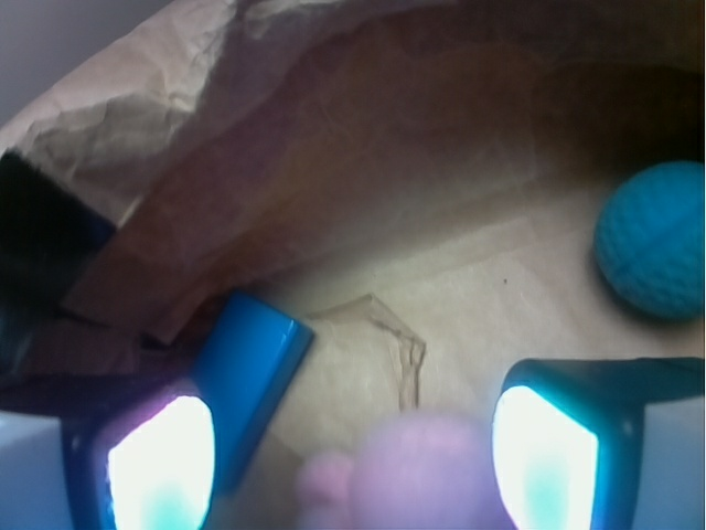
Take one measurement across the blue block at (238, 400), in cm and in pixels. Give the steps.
Actual span ≈ 3.5 cm
Endpoints: (191, 375), (271, 417)
Span in the image = √((271 - 191)² + (417 - 375)²) = 90 px
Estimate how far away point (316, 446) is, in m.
0.126
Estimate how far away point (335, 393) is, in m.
0.131
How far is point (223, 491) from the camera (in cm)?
12.7
